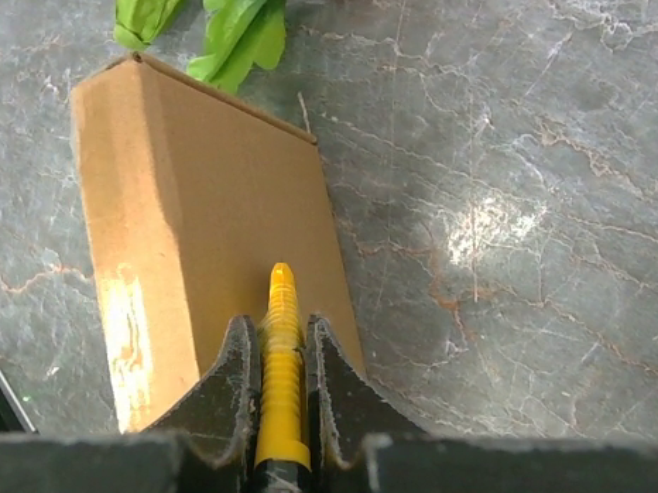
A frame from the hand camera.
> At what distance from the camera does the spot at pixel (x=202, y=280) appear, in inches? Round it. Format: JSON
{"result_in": 7}
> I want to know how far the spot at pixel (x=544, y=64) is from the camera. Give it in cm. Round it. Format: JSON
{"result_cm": 24}
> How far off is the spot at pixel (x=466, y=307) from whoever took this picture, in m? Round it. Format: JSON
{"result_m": 0.25}
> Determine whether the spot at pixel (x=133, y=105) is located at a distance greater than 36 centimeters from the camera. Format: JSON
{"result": false}
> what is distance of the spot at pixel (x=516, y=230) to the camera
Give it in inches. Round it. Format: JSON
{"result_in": 10}
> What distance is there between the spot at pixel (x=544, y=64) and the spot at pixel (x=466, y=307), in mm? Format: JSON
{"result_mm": 108}
